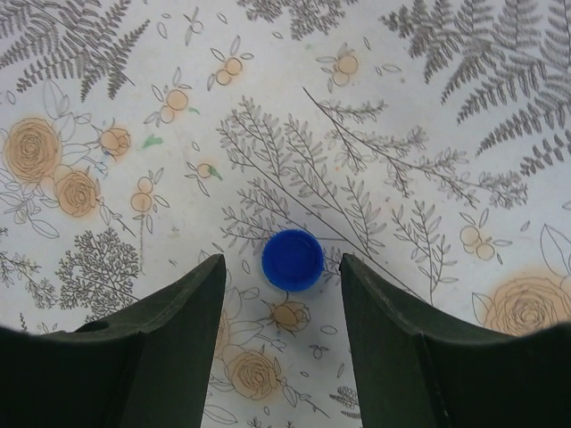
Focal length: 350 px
[INFO] the blue bottle cap at (292, 256) distance from fingertips (millimeters): 28
